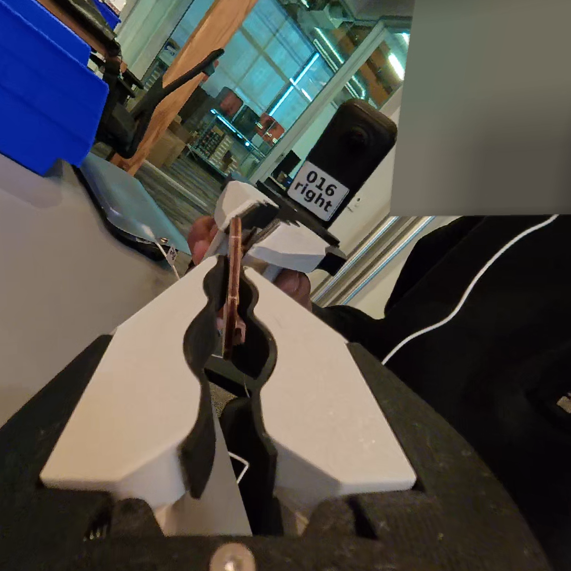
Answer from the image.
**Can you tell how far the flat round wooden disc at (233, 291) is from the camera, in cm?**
approx. 12.4 centimetres

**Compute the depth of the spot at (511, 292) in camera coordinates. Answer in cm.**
approx. 26.9 centimetres

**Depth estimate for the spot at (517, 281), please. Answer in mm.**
approx. 272 millimetres

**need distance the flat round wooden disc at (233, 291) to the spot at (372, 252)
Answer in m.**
approx. 3.232 metres

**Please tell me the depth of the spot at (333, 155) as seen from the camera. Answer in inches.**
approx. 11.2 inches

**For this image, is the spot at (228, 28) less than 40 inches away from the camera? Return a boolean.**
false

